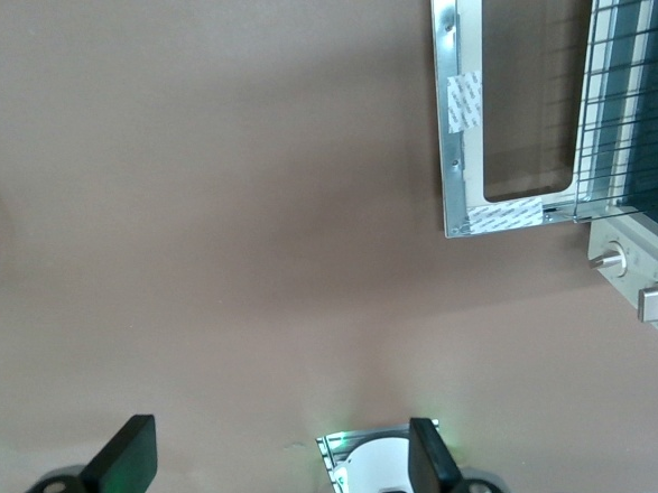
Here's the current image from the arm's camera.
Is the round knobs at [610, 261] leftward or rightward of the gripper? Right.
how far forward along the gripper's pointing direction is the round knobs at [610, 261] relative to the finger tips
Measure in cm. 27 centimeters.
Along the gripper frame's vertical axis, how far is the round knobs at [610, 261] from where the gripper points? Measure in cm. Up: 3 centimeters.
